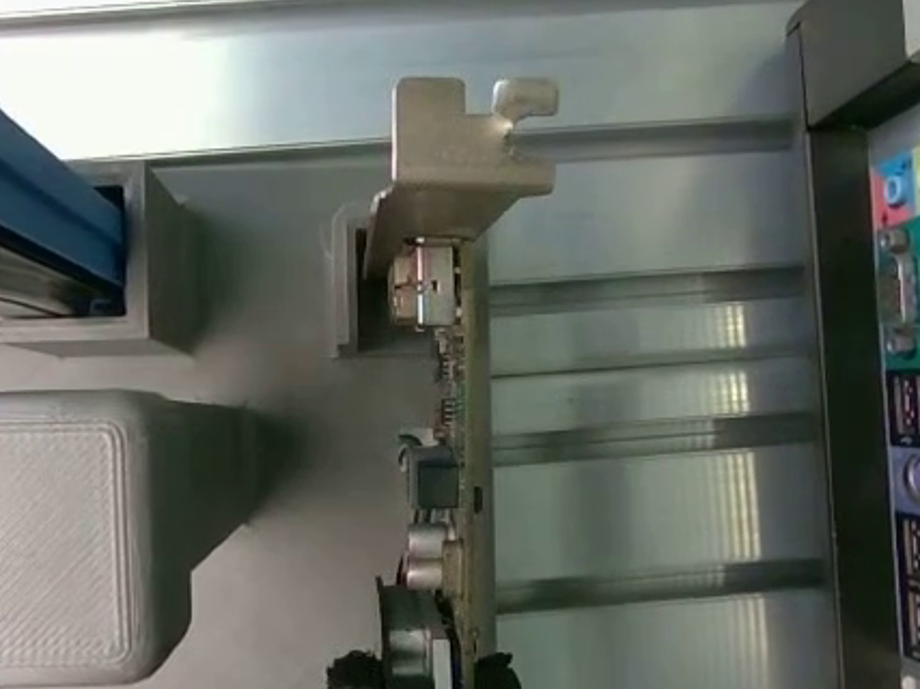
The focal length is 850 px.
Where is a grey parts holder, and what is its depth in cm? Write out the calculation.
Location: (50, 519)
Opposite edges: (59, 393), (67, 683)
Apparent span = √((67 − 59)² + (683 − 393)²) = 290 px
Physical span ≈ 2.8 cm
Distance from the camera = focal length × physical span ÷ apparent span = 850 × 2.8 ÷ 290 = 8.2 cm
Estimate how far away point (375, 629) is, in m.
0.22
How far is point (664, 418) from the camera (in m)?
0.23
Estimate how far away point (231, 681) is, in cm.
22.1
